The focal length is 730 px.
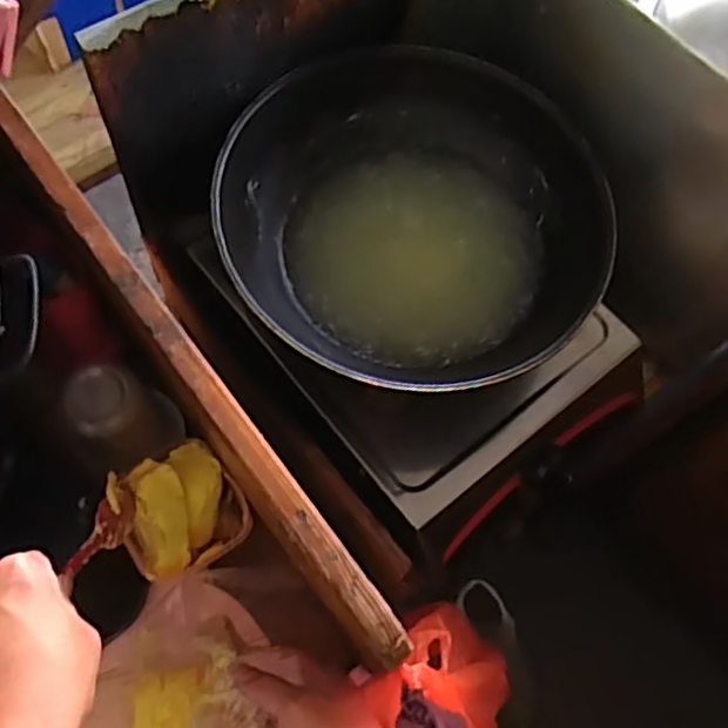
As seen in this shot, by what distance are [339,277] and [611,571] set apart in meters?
1.023

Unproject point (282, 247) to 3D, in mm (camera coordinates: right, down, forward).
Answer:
(-71, -102, 634)

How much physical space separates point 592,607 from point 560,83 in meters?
1.032

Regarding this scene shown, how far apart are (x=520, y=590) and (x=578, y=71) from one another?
0.976 m

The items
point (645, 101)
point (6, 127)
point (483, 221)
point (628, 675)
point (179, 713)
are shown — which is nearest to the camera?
point (6, 127)

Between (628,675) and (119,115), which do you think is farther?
(628,675)

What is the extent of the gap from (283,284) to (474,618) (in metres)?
0.470

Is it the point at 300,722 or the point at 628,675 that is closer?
the point at 300,722

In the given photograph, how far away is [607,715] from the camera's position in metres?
1.302

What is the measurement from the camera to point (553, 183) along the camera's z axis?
0.648 meters

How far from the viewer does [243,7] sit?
538mm

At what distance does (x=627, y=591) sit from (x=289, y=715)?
1.117m

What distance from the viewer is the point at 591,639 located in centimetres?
134.6

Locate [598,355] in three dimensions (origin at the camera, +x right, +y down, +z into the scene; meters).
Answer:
(0.216, -0.008, 0.671)

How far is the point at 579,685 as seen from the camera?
1.315 metres

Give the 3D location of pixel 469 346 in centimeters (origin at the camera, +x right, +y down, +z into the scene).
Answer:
(8.8, -1.4, 60.7)

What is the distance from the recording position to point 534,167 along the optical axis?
65.9 cm

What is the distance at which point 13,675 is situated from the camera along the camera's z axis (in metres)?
0.327

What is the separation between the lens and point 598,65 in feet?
2.038

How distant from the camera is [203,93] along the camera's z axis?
570 millimetres

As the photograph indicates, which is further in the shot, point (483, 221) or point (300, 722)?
point (483, 221)

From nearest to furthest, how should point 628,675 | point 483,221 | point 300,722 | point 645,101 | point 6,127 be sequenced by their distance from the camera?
point 300,722, point 6,127, point 645,101, point 483,221, point 628,675

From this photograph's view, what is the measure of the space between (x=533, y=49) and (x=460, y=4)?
0.297ft
